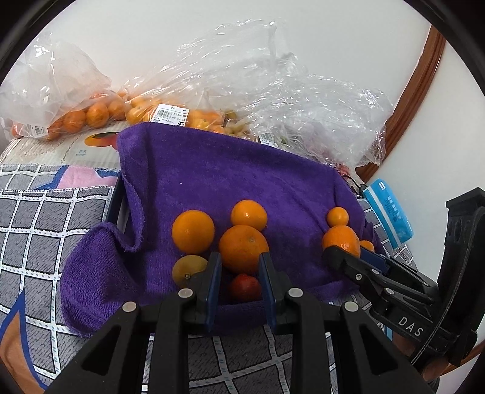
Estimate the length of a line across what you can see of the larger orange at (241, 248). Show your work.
True size ≈ 3.7 cm
Endpoints: (229, 270), (254, 228)
Size in the image = √((254 - 229)² + (270 - 228)²) = 49 px
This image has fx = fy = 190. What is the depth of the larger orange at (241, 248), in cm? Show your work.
Depth = focal length · true size / size in the image = 190 · 3.7 / 49 = 14.3 cm
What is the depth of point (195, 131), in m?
0.210
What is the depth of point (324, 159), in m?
0.321
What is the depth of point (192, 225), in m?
0.129
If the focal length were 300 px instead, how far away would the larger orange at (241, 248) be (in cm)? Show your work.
Depth = focal length · true size / size in the image = 300 · 3.7 / 49 = 22.7 cm
